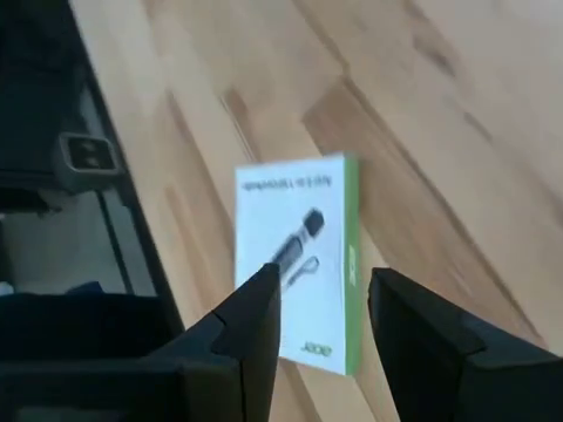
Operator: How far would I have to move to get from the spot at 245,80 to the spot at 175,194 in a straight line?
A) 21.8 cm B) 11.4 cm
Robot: B
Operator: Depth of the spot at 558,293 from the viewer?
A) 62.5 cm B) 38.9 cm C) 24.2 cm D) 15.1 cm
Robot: D
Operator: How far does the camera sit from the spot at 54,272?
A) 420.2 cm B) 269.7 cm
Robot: B
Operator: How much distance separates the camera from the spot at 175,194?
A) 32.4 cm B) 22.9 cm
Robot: A
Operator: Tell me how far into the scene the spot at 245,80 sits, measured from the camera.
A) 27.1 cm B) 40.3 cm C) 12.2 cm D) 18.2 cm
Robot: A
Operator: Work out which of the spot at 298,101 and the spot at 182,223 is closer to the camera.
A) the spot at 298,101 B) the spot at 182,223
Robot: A
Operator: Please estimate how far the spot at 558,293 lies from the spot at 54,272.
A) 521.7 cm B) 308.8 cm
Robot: B
